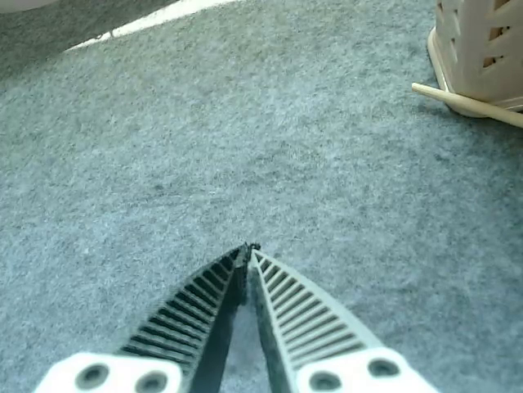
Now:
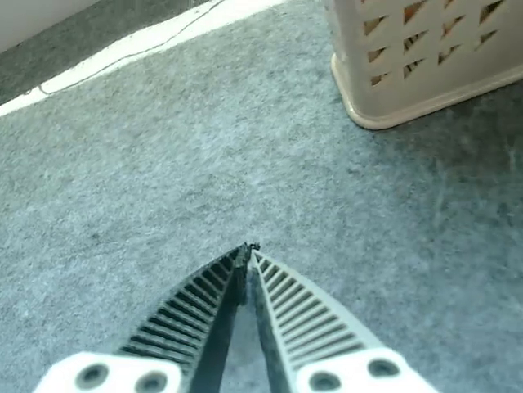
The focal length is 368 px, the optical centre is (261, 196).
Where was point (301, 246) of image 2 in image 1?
[376, 228]
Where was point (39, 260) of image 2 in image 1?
[102, 202]
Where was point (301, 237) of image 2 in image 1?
[377, 220]
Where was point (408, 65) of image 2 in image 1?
out of view
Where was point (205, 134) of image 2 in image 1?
[280, 100]
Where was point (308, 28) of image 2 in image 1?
[404, 0]
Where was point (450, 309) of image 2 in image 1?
out of view
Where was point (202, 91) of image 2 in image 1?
[279, 55]
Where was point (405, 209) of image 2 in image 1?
[500, 206]
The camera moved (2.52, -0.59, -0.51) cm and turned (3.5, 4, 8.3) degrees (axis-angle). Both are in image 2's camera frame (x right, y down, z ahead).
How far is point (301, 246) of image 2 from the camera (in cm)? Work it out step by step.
Same point in image 1: (376, 228)
Lens distortion: small
With the camera's turn undone = (376, 228) rotated by (-3.5, -4, -8.3) degrees = (354, 235)
Parallax in x = 354 - 301 = 53 px
Pixels from centre = 354 - 261 = 93 px
Depth = (focal length * move right - pixels from centre * move ahead) / parallax = (368 * 2.52 - 93 * (-0.51)) / 53 = (927.36 - (-47.43)) / 53 = 974.79 / 53 = 18.4 cm
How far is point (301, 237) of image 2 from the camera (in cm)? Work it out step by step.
Same point in image 1: (377, 220)
Lens distortion: small
With the camera's turn undone = (377, 220) rotated by (-3.5, -4, -8.3) degrees = (354, 227)
Parallax in x = 354 - 301 = 53 px
Pixels from centre = 354 - 261 = 93 px
Depth = (focal length * move right - pixels from centre * move ahead) / parallax = (368 * 2.52 - 93 * (-0.51)) / 53 = (927.36 - (-47.43)) / 53 = 974.79 / 53 = 18.4 cm
